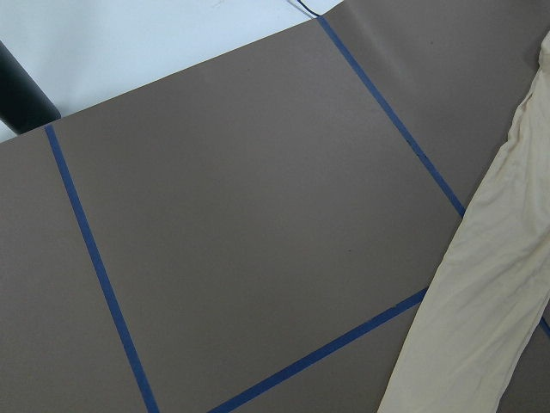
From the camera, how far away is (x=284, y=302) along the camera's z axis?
43.5 centimetres

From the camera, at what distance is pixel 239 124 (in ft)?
1.689

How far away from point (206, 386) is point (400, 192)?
1.011 feet

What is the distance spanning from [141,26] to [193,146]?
0.341 meters

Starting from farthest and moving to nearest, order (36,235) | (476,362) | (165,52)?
1. (165,52)
2. (36,235)
3. (476,362)

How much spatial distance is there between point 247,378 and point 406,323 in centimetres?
17.8

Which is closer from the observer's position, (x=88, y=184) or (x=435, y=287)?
(x=435, y=287)

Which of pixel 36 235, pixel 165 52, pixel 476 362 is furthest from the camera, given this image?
pixel 165 52

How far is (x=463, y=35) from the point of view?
577 millimetres

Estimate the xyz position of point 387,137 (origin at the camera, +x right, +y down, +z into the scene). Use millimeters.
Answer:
(143, -92, 512)

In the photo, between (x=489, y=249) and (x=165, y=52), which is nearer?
(x=489, y=249)

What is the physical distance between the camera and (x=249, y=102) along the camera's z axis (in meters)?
0.527

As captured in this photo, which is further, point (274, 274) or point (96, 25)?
point (96, 25)

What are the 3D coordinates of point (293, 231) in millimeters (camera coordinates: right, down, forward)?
(21, 27, 464)

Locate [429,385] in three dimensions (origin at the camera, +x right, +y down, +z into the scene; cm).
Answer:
(15.6, 18.0, 40.6)

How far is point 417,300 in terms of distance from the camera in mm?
438

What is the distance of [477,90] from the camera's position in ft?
1.776

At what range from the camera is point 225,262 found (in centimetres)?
45.0

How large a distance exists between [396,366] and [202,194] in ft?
0.937

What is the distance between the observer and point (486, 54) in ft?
1.851

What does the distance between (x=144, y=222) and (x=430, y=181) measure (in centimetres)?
34.6

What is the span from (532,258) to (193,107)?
0.447 metres

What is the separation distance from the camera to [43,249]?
0.451 m
